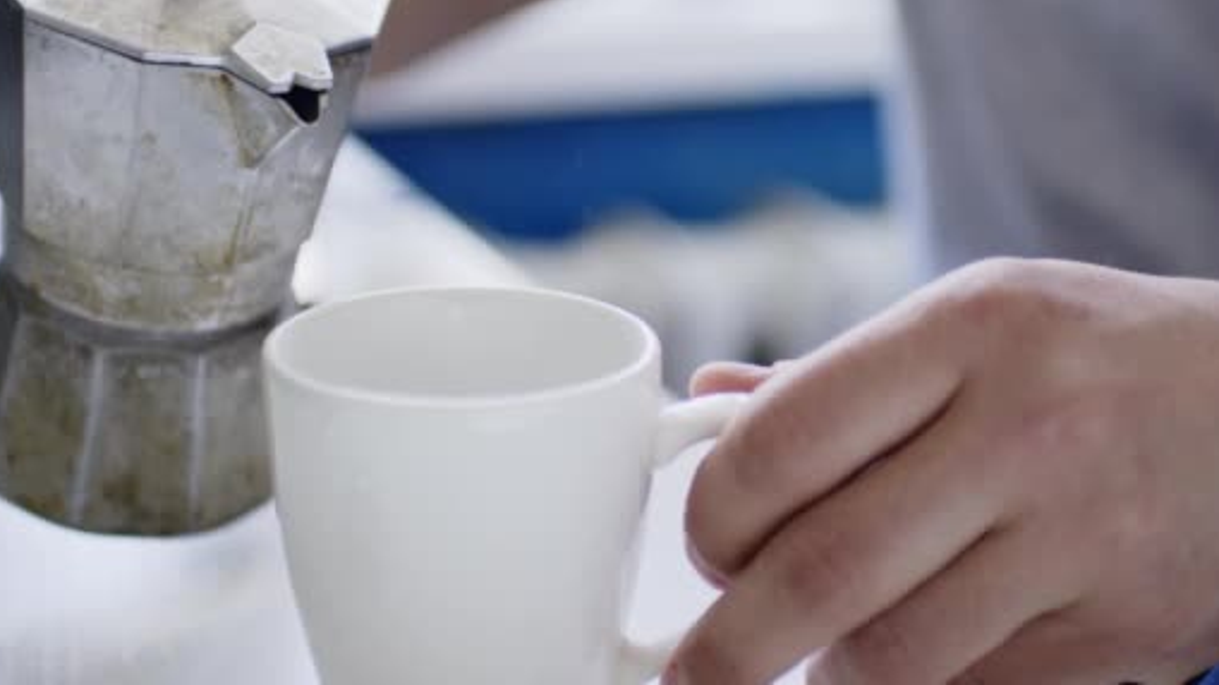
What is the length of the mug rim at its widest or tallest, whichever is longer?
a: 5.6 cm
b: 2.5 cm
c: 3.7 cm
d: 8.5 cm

d

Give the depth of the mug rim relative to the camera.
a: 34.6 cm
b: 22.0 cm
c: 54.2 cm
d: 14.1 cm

c

